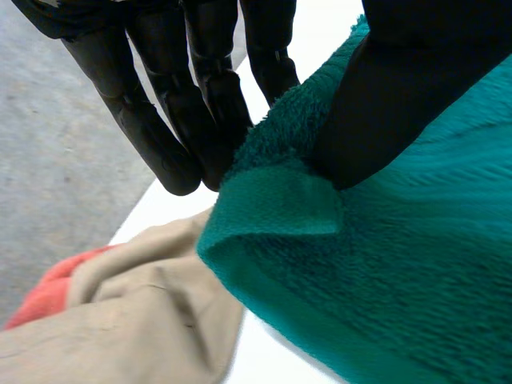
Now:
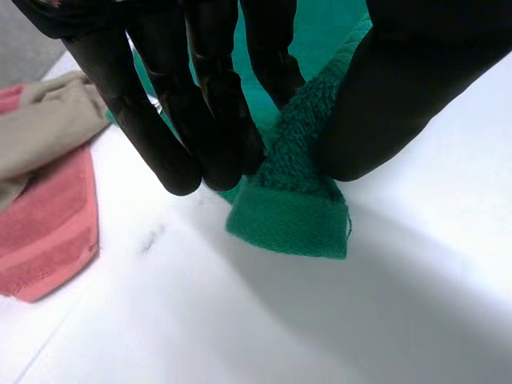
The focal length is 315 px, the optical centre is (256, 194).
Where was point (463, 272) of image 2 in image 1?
out of view
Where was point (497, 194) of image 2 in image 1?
out of view
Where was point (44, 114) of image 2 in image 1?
[84, 351]
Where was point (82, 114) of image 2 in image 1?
[161, 366]
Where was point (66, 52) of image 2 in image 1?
[144, 195]
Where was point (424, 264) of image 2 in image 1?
out of view
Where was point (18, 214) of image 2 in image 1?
out of view
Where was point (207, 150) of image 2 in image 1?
moved
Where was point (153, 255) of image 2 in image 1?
out of view
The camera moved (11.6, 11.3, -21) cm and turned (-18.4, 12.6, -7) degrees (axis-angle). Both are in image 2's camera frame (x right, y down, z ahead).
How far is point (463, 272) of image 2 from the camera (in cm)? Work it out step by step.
Same point in image 1: out of view, so can't triangulate
Estimated depth ≈ 16.6 cm
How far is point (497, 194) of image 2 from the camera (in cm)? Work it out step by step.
Same point in image 1: out of view, so can't triangulate
Estimated depth ≈ 17.7 cm
